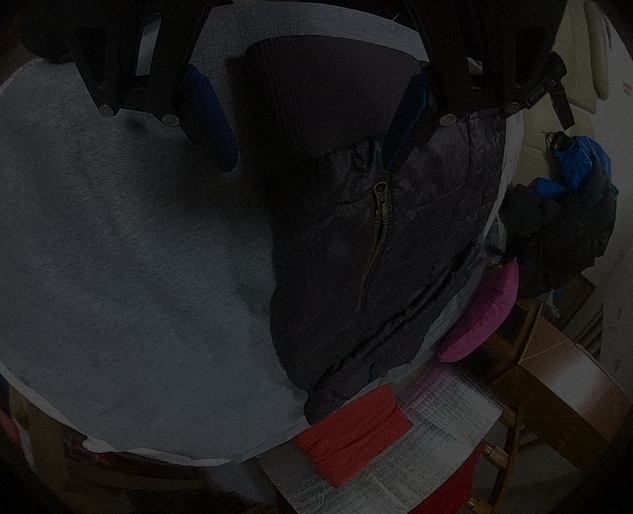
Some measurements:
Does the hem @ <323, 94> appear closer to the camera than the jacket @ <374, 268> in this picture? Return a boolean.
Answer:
true
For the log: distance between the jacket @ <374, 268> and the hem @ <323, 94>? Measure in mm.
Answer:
around 158 mm
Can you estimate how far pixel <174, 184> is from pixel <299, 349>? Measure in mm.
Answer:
around 172 mm
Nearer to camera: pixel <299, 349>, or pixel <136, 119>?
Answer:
pixel <136, 119>
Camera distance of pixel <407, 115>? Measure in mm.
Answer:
around 79 mm
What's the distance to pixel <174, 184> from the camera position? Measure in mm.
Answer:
around 108 mm
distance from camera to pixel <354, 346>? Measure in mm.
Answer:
around 295 mm
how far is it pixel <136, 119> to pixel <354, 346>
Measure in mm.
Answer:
around 323 mm
